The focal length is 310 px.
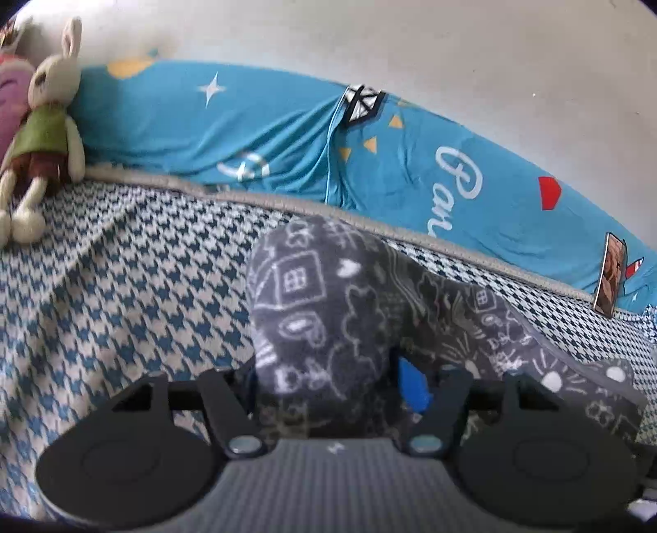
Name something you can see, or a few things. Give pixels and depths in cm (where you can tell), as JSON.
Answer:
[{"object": "stuffed rabbit", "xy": [44, 123]}, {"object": "blue printed pillow", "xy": [287, 135], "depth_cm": 35.4}, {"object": "bed", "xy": [122, 287], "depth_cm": 21.9}, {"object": "small photo card", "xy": [612, 279]}]

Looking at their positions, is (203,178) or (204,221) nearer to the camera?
(204,221)

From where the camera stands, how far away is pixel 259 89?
0.338 metres

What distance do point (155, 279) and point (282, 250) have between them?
0.171m

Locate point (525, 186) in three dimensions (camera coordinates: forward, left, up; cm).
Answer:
(38.6, -29.4, 14.6)

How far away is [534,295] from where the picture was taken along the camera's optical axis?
38.5 centimetres

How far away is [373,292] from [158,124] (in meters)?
0.410

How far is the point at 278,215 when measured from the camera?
1.189 ft

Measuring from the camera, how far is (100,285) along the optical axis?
0.213 m

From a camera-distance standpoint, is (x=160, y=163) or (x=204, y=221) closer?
(x=204, y=221)

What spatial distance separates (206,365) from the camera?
7.68 inches

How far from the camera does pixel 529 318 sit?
0.338m

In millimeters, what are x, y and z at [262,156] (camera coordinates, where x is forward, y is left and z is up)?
(365, 94, 163)

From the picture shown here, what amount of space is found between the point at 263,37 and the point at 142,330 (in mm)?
438

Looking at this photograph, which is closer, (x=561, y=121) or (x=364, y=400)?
(x=364, y=400)

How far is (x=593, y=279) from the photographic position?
43.9 cm

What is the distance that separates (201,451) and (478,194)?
0.439m

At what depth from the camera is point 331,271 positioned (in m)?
0.126
